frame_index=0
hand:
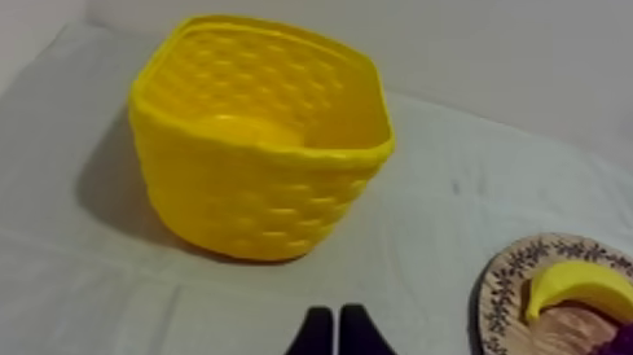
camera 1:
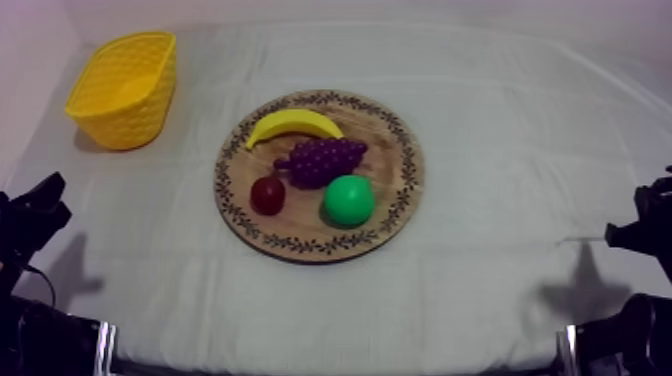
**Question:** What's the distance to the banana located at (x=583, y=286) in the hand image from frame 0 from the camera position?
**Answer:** about 16.0 in

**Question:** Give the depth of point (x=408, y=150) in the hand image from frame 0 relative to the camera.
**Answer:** about 22.8 in

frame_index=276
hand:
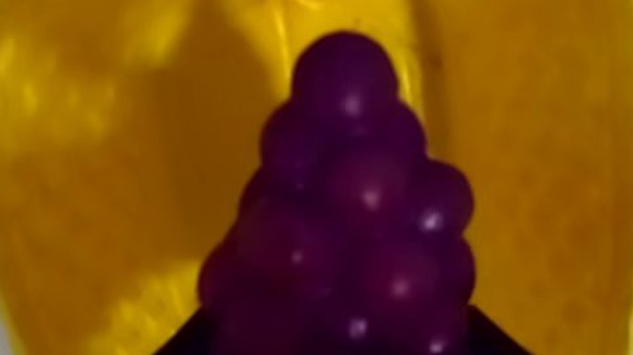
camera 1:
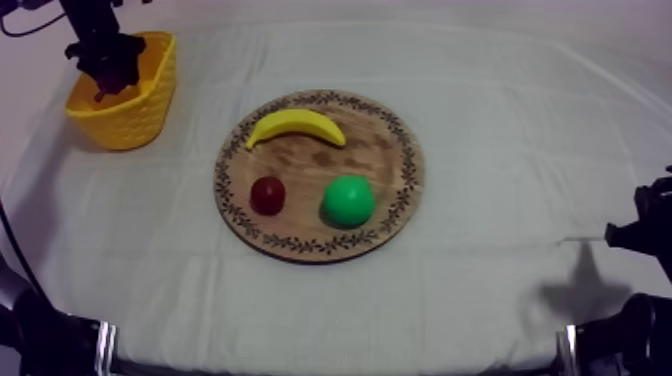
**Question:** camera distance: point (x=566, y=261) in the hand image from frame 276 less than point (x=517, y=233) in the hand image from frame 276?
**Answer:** yes

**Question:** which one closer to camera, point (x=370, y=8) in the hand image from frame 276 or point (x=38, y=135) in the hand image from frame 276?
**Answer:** point (x=38, y=135) in the hand image from frame 276

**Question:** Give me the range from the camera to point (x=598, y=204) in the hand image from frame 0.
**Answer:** about 23.6 in

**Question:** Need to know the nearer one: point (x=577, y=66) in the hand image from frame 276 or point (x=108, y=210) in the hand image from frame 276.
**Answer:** point (x=577, y=66) in the hand image from frame 276

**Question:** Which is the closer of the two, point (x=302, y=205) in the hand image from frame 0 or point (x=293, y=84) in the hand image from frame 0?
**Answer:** point (x=302, y=205) in the hand image from frame 0

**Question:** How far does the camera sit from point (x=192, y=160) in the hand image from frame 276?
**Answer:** about 8.9 in

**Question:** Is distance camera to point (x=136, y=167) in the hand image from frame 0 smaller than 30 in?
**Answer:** yes

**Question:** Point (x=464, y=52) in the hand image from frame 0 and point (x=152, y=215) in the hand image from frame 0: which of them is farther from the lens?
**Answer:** point (x=464, y=52) in the hand image from frame 0

